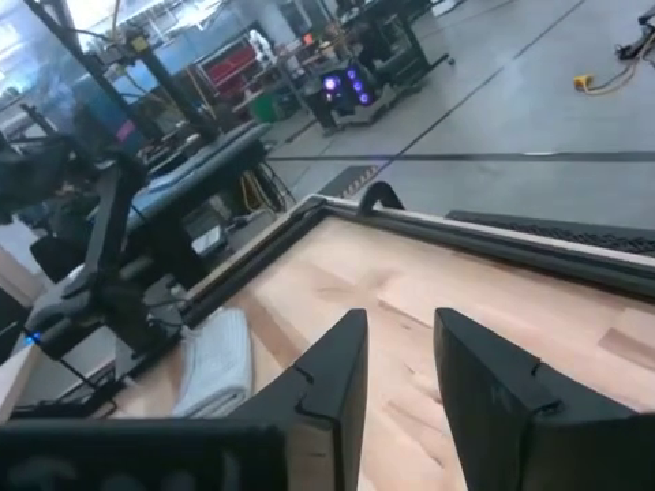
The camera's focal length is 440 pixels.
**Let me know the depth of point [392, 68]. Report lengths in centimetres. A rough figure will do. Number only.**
466

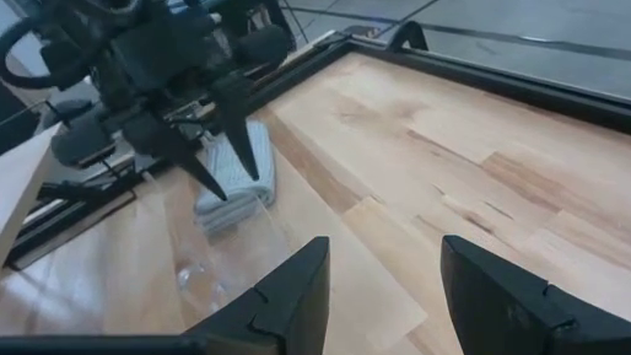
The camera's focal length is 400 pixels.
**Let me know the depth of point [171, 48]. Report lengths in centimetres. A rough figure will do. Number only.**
26

